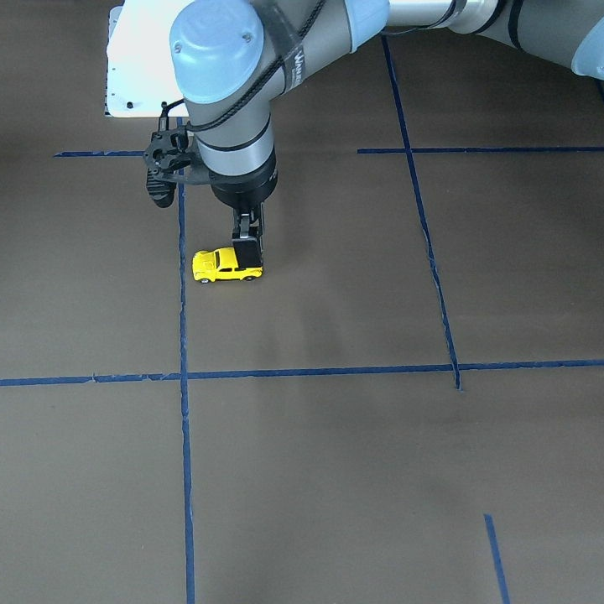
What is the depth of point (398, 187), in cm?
98.3
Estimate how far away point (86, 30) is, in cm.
110.6
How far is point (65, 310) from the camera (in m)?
0.866
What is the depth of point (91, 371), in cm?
83.0
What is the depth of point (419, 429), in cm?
81.6
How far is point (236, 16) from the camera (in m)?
0.450
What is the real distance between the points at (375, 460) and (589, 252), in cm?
51.7
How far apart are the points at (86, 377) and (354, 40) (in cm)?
55.7
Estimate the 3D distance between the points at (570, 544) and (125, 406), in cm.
62.0
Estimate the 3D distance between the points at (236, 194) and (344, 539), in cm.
47.0
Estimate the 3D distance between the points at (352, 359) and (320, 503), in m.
0.210
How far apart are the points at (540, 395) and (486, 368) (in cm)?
8.4
